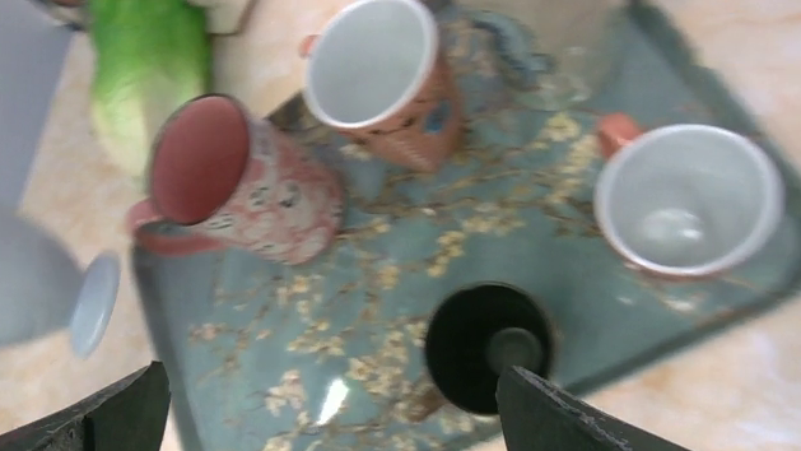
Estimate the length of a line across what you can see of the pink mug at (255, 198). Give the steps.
Physical span ≈ 13.6 cm
Edges: (150, 159), (336, 229)
Apparent span = √((336 − 150)² + (229 − 159)²) = 199 px
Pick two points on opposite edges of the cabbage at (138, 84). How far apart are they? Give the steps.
Physical span ≈ 9.7 cm
Edges: (92, 86), (209, 82)
Apparent span = √((209 − 92)² + (86 − 82)²) = 117 px
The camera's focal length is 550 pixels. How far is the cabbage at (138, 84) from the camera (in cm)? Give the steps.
Depth = focal length × physical span ÷ apparent span = 550 × 9.7 ÷ 117 = 45.6 cm
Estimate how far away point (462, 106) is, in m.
0.392
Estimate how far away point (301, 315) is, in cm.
42.8
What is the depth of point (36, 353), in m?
0.586
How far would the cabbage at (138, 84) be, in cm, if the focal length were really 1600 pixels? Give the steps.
Depth = focal length × physical span ÷ apparent span = 1600 × 9.7 ÷ 117 = 132.6 cm
